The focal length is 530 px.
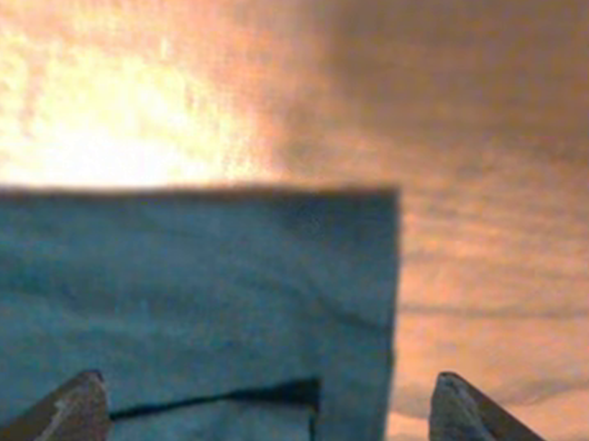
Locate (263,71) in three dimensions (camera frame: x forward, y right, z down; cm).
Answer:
(16.5, -1.0, -4.6)

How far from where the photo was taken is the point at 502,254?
0.585 feet

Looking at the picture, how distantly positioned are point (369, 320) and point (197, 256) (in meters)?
0.061

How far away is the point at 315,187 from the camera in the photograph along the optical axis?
17.1cm

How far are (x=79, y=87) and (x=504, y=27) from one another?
0.436 feet

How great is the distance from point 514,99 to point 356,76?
5.0 cm

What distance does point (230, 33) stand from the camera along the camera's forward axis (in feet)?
0.533

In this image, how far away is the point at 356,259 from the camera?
0.176 m

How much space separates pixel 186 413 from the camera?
7.18 inches

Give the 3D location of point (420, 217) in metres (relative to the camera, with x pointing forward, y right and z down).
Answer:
(0.175, 0.041, -0.001)

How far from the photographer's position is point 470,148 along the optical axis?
17.2 cm

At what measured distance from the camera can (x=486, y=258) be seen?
0.178 meters

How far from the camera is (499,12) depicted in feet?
0.543

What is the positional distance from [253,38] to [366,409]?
129mm

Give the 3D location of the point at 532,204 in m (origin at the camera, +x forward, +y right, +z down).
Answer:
(0.176, 0.077, -0.005)

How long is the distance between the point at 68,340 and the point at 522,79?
170 mm

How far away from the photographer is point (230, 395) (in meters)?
0.182

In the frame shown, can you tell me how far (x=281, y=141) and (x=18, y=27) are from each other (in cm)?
8.8
